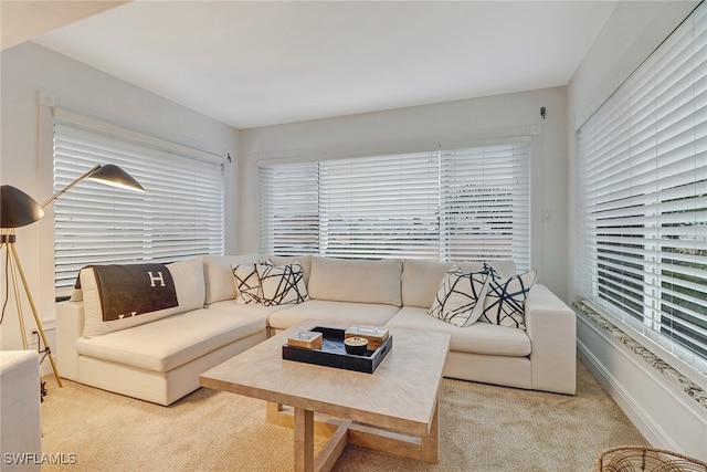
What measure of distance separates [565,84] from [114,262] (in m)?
4.40

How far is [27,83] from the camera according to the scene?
230 cm

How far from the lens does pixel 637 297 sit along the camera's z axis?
188 centimetres

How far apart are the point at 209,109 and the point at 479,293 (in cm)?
337

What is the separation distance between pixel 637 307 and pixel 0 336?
4067 mm

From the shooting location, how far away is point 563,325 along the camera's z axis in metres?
2.13

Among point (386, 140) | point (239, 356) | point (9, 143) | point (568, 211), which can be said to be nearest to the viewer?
point (239, 356)

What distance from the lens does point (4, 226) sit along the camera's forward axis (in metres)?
1.64

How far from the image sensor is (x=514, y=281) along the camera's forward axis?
252 centimetres

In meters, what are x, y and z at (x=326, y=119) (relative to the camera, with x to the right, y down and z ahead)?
(-0.32, -1.39, 3.88)

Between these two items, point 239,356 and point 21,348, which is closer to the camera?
point 239,356

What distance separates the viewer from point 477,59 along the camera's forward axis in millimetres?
2559

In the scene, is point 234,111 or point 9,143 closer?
point 9,143

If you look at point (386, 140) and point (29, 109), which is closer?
point (29, 109)

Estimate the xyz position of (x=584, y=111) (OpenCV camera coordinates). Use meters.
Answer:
(1.79, -0.97, 2.51)

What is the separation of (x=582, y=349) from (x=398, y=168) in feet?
7.80

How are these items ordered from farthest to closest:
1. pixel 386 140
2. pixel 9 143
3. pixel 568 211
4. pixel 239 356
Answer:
pixel 386 140, pixel 568 211, pixel 9 143, pixel 239 356

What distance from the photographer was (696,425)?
1.31 metres

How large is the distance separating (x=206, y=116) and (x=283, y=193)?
1.25 metres

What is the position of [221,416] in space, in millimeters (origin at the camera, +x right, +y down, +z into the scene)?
(-777, 1059, 1905)

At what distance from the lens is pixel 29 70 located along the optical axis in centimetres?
231

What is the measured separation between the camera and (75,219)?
260cm

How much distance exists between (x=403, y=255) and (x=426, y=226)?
0.42 meters
